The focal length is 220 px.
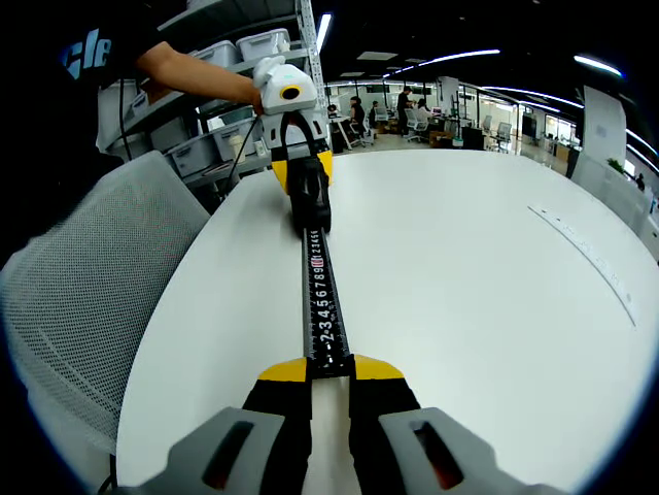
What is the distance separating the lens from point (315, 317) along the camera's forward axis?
14.7 cm

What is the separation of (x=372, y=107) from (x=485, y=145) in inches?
121.57

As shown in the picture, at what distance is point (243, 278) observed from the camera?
0.21 m

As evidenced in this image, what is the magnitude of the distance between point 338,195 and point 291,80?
19.8 cm

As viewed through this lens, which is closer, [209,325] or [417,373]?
[417,373]

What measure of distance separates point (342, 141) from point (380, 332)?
444.4cm

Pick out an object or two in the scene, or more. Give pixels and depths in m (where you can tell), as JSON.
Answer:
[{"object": "dark blade", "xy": [321, 307], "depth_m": 0.153}, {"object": "black tape measure case", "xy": [310, 199], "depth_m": 0.233}, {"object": "white power strip", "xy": [589, 251]}]

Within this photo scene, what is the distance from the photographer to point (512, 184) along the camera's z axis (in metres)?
0.35

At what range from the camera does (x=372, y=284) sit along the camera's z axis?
18.5 cm

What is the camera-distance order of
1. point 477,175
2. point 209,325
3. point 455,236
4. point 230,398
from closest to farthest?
point 230,398
point 209,325
point 455,236
point 477,175

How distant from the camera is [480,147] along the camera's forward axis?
3.67 meters

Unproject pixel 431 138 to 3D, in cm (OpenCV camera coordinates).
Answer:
(206.4, -244.1, 377.4)

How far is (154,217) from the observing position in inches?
10.30

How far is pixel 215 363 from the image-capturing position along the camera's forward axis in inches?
5.31

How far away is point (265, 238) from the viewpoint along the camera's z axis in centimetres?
27.2

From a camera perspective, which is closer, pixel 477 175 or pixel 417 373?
pixel 417 373

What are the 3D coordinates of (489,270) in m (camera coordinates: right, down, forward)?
(0.153, 0.016, 0.174)

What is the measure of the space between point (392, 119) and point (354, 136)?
1.82 m
